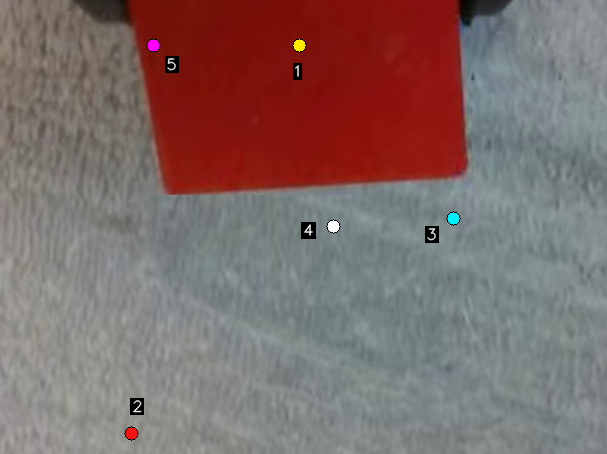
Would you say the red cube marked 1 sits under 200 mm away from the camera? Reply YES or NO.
YES

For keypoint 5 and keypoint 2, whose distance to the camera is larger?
It's keypoint 2.

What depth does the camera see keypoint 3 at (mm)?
It's roughly 211 mm from the lens.

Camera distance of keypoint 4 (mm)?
It's about 216 mm away.

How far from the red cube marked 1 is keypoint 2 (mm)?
Around 157 mm, point to point.

